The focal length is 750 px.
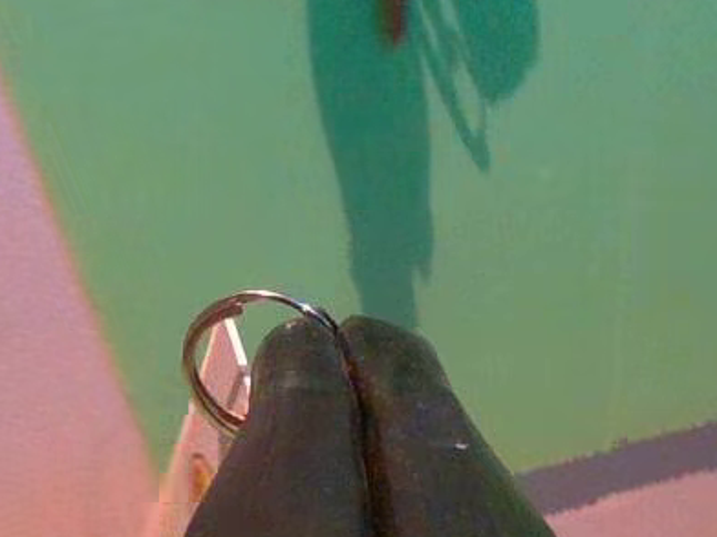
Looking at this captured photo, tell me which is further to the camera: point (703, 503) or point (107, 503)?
point (703, 503)

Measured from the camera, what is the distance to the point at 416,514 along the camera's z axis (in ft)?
0.201

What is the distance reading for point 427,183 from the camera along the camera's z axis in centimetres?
21.1

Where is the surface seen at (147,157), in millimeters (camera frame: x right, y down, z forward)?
(-54, -28, 187)

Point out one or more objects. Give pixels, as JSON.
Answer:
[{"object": "thin metal ring", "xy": [224, 357]}]

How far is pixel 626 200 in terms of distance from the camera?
0.757ft

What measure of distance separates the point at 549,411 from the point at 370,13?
158 millimetres

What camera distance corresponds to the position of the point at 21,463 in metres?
0.236

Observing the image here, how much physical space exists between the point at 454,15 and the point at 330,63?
0.033m

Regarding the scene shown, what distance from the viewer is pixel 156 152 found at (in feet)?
0.611

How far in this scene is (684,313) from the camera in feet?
0.856

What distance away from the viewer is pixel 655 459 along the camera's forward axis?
0.315 metres

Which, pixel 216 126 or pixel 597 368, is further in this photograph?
pixel 597 368

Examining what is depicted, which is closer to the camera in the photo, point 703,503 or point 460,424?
point 460,424

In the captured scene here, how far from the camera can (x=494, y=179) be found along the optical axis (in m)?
0.216

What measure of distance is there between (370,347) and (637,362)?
20.8 cm

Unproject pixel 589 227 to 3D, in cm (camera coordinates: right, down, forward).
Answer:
(6.9, -1.2, 23.3)

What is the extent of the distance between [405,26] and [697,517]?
279 mm
